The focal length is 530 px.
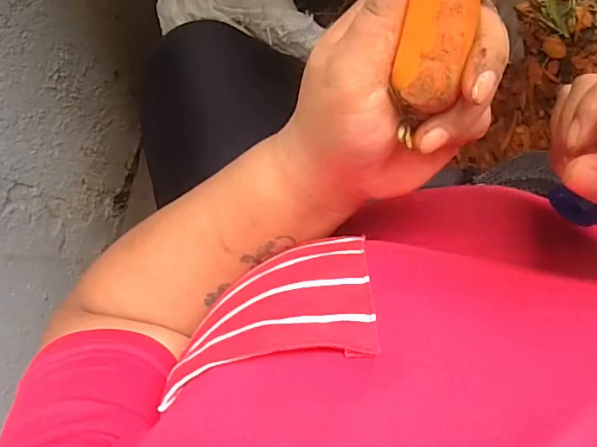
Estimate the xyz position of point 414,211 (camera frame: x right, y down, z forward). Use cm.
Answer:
(7.3, -0.8, 33.0)

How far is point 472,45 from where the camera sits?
19.2 centimetres

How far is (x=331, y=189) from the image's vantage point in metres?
0.26

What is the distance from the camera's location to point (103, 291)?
1.064 feet

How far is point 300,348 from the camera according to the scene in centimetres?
21.3

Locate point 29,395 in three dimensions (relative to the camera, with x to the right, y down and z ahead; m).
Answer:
(-0.149, 0.087, 0.250)

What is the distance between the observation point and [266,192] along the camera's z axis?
10.51 inches

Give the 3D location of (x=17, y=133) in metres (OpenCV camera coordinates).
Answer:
(-0.380, -0.123, 0.635)

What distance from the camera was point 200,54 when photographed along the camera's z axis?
1.733 feet

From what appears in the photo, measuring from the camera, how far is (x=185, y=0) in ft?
1.99

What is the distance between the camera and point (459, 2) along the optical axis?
7.03 inches

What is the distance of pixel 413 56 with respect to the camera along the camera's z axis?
7.66 inches
